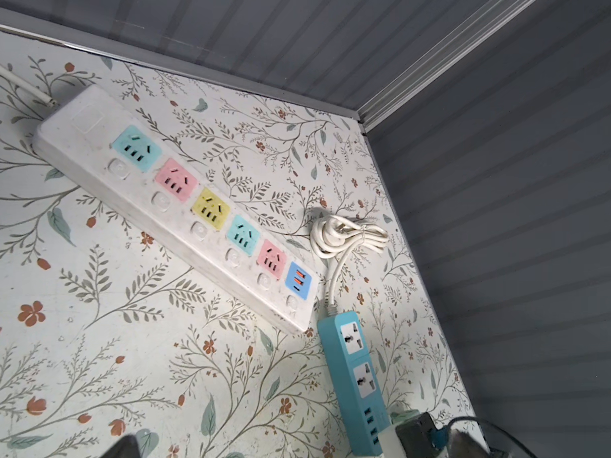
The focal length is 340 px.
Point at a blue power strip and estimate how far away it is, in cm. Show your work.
Location: (342, 338)
Opposite edges: (335, 391), (376, 379)
Apparent span = √((376 − 335)² + (391 − 379)²) = 43 px
Physical span ≈ 5.5 cm
Distance = focal length × physical span / apparent span = 340 × 5.5 / 43 = 43.5 cm
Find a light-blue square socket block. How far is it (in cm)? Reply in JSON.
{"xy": [130, 144], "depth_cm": 31.0}
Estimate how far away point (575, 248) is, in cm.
56.9
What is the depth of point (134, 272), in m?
0.306
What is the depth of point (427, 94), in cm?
69.9
